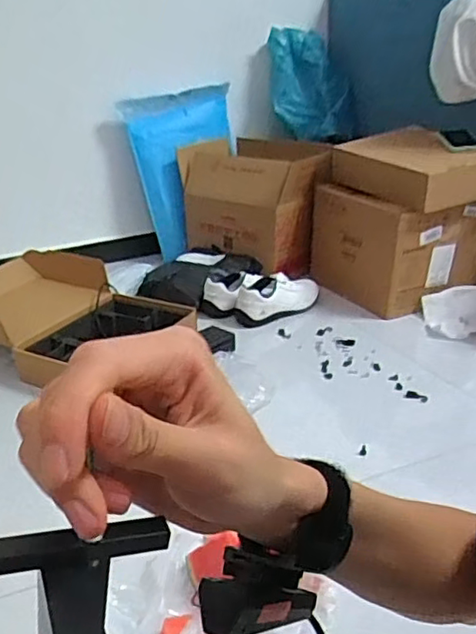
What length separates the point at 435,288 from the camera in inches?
66.09

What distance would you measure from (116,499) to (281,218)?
5.469 feet

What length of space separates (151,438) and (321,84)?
2009mm

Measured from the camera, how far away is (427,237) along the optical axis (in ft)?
5.327

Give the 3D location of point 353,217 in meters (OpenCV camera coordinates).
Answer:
(0.276, -0.229, 1.639)

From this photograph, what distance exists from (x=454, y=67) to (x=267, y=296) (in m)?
0.647

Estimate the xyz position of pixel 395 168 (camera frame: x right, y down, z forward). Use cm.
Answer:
(36.4, -33.2, 160.8)

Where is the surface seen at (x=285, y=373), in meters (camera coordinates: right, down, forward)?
(0.100, 0.130, 1.361)

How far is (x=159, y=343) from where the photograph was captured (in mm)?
233

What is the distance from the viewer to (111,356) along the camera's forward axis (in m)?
0.205

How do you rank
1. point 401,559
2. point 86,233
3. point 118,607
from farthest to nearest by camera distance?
point 86,233, point 118,607, point 401,559

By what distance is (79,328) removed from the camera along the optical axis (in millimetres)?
1519

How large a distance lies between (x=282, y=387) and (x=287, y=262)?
2.277 feet

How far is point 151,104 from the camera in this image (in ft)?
6.510

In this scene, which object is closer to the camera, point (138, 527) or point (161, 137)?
point (138, 527)

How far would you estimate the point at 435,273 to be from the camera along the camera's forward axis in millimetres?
1668

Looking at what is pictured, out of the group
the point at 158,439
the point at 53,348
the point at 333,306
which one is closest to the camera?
the point at 158,439

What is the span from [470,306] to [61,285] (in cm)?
104.9

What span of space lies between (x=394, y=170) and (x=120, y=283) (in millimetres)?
767

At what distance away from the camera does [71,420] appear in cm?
18.4

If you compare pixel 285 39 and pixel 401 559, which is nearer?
pixel 401 559

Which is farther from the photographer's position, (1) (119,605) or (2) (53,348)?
(2) (53,348)

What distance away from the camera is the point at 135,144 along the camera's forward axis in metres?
2.033
